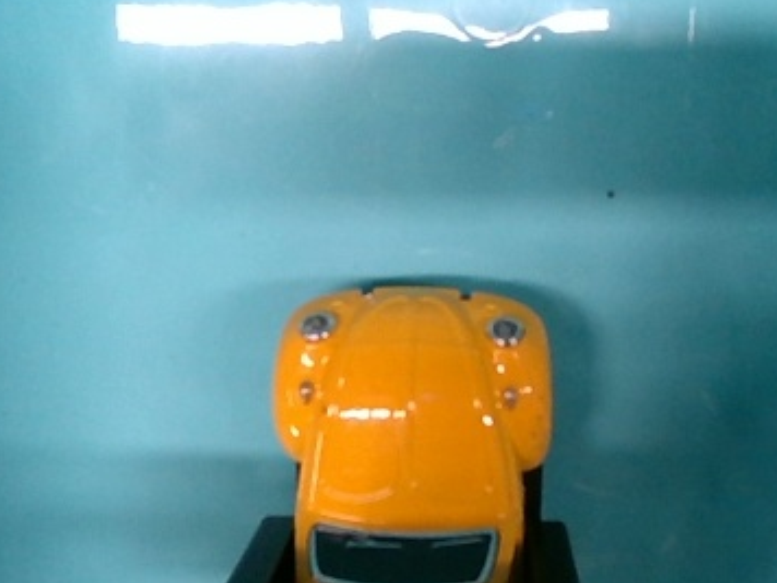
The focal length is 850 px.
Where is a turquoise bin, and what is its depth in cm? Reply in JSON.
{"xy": [743, 60], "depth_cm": 15.5}
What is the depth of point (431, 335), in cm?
14.2
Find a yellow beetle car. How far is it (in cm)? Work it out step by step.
Position in the image: (411, 389)
Edges: (295, 539), (520, 539)
Apparent size = 520 - 295 = 225 px
Physical size ≈ 3.6 cm
Distance = focal length · physical size / apparent size = 850 · 3.6 / 225 = 13.6 cm
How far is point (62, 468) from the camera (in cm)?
18.3
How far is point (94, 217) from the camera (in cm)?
17.0
